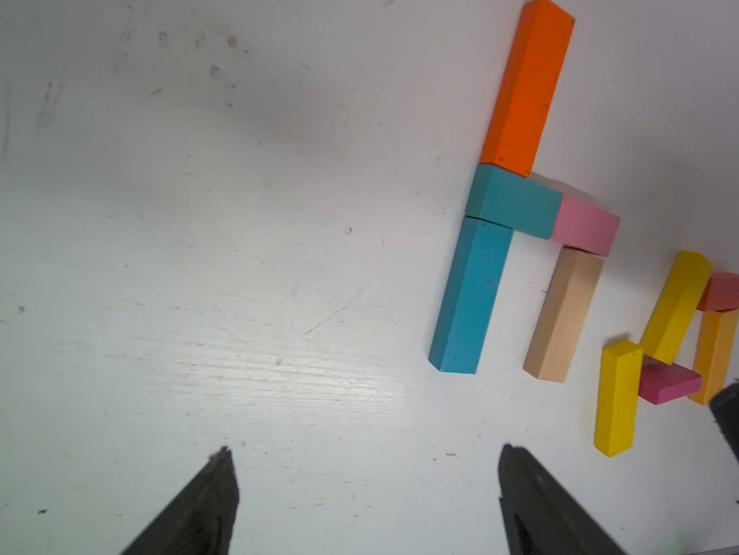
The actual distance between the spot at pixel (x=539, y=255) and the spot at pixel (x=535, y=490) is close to 20 cm.
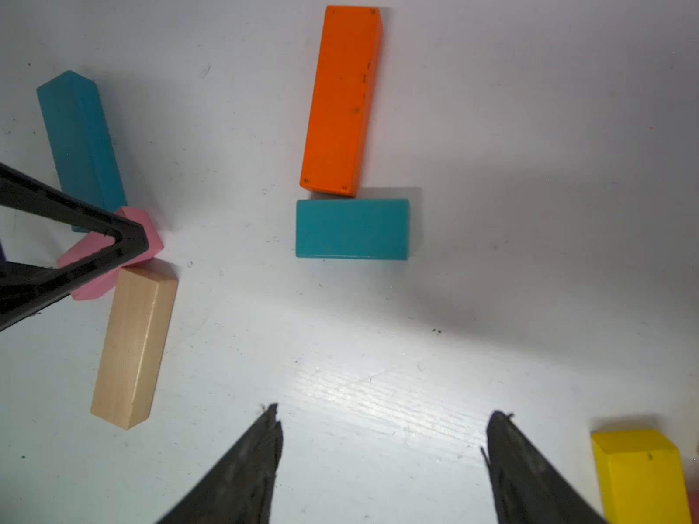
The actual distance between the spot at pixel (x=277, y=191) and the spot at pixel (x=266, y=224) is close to 2 cm.
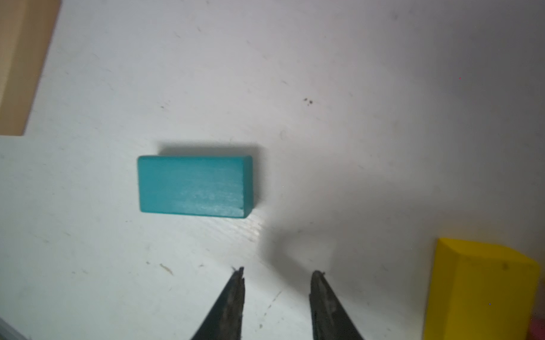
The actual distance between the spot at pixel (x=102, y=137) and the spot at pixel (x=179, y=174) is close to 7 cm.
